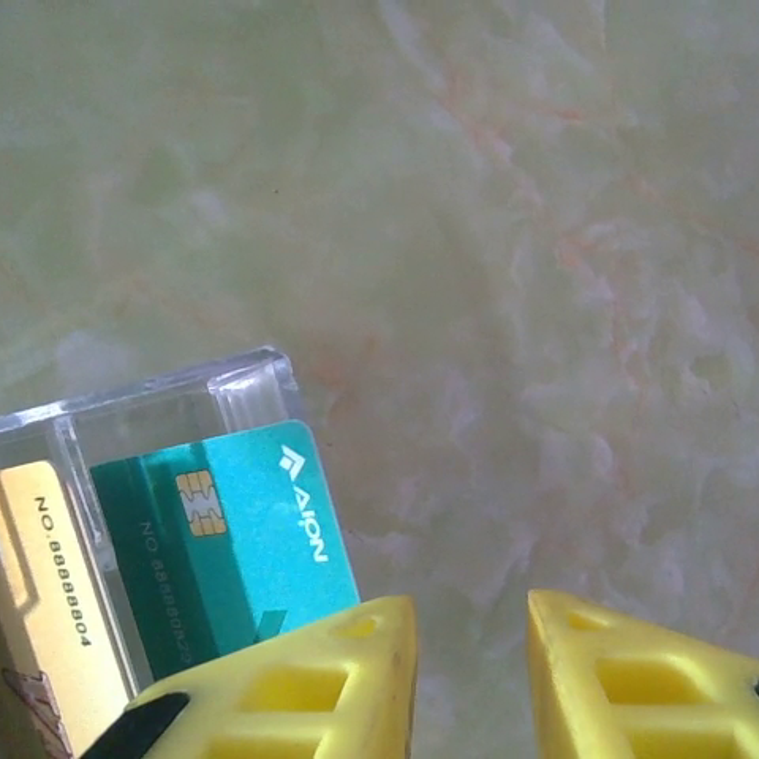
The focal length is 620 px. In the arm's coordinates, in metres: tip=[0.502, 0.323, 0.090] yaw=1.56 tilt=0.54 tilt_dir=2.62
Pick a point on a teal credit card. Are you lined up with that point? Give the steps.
Teal credit card: at (225, 528)
Going straight down, the gripper lands at: (394, 531)
Error right in the picture ≈ -0.036 m
Error up in the picture ≈ 0.014 m
Picture right, in the arm's axes = (cos(yaw), sin(yaw)) = (cos(1.56), sin(1.56)) = (0.011, 1.000)
Picture up, in the arm's axes = (-sin(yaw), cos(yaw)) = (-1.000, 0.011)
Move = error right * picture right + error up * picture up = -0.036 * (0.011, 1.000) + 0.014 * (-1.000, 0.011) = (-0.014, -0.036) m
New position = tip + move = (0.502, 0.323) + (-0.014, -0.036) = (0.488, 0.287) m
Distance to move = sqrt((-0.014)^2 + (-0.036)^2) = 0.039 m
Lined up (within 0.02 m)? 0.039 >= 0.02, so no
